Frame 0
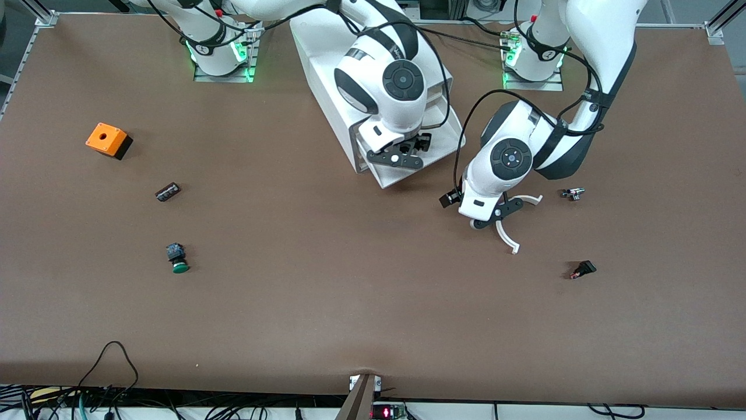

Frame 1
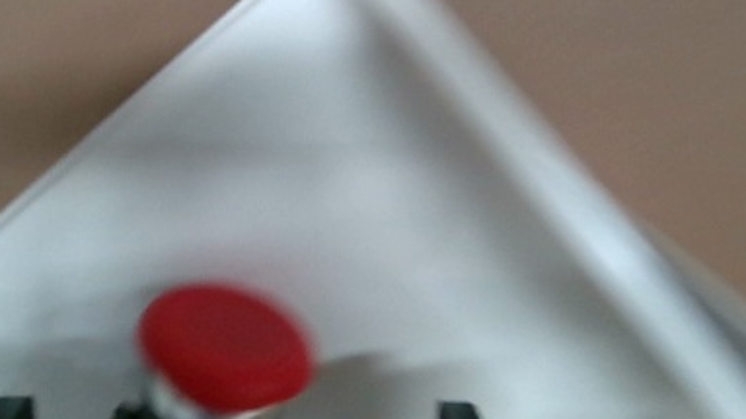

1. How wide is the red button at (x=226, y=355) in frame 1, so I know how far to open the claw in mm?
48
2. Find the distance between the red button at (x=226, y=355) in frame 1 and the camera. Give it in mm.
203
